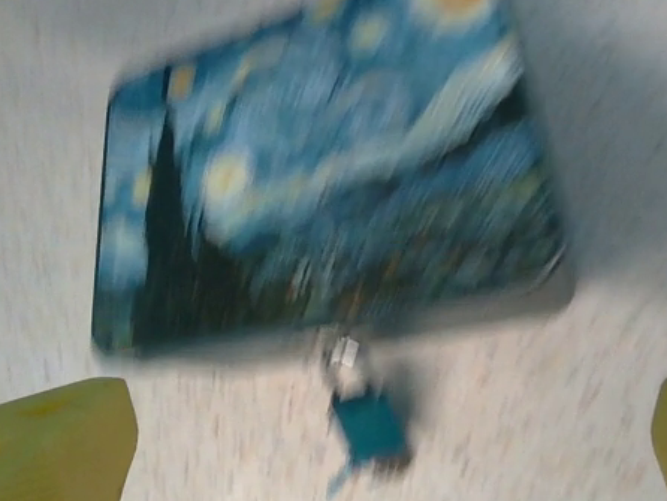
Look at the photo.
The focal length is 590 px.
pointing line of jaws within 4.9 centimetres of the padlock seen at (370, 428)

No

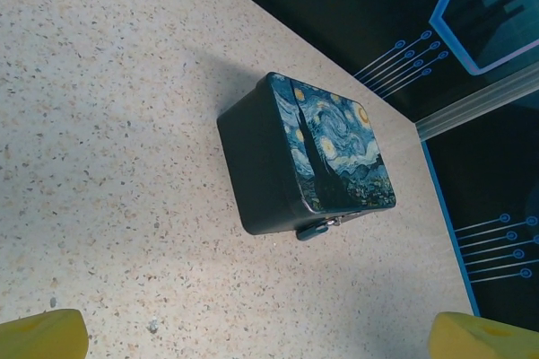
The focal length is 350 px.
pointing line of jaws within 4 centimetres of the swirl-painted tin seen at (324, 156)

No

